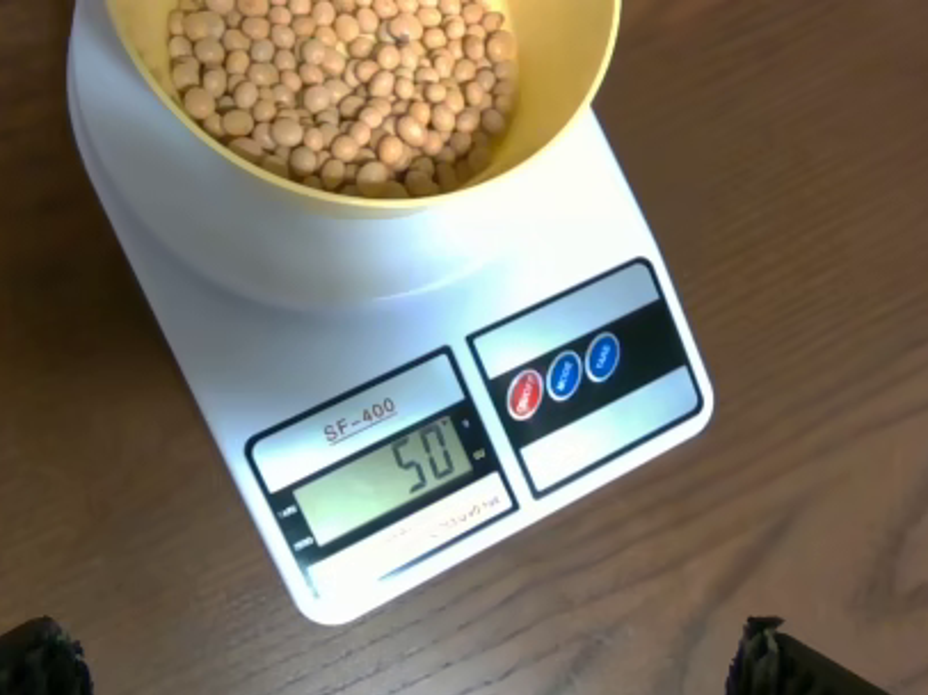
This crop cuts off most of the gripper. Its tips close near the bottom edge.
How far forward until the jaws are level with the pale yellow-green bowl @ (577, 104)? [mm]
Roughly 120 mm ahead of the tips.
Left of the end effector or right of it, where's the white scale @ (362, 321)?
That's left.
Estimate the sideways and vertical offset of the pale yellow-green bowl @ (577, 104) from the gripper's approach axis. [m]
To center the pale yellow-green bowl @ (577, 104) on the tool axis, the gripper moves 0.039 m right and 0.060 m up.
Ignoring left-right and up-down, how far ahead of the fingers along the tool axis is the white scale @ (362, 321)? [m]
Estimated 0.139 m.
